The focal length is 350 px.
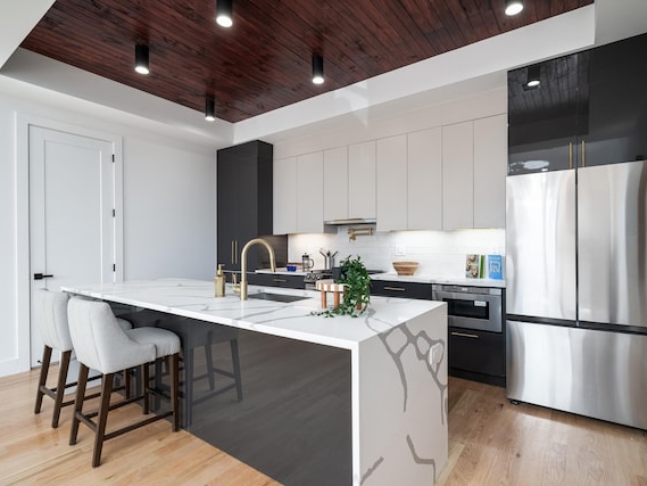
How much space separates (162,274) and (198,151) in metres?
1.86

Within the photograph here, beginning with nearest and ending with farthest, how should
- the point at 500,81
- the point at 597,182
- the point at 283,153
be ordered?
the point at 597,182 < the point at 500,81 < the point at 283,153

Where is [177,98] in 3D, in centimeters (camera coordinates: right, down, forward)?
(-171, -170, 418)

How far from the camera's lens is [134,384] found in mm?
2813

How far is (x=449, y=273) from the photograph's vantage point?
384 cm

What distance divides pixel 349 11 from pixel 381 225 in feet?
7.03

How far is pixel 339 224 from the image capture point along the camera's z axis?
15.4 ft

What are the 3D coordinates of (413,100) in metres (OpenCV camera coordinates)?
(0.90, -1.41, 3.47)

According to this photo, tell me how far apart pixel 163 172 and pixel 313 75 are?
2.62 meters

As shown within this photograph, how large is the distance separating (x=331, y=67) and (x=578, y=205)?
2.41 metres

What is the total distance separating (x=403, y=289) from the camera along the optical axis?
11.7ft

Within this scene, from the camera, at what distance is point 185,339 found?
2.28 meters

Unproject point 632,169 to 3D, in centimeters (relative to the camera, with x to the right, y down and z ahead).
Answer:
(205, -49, 229)

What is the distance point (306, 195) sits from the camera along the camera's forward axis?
15.5ft

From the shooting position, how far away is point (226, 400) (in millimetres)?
2042

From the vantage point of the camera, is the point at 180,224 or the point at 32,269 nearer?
the point at 32,269

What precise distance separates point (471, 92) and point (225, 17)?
2.26 m

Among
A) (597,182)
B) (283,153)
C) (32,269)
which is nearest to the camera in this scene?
(597,182)

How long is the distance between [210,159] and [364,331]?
4711 millimetres

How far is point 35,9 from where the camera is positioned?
2198 mm

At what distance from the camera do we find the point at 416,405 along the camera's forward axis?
1.65 metres

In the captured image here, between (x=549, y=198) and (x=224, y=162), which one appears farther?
(x=224, y=162)

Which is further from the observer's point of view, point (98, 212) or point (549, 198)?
point (98, 212)
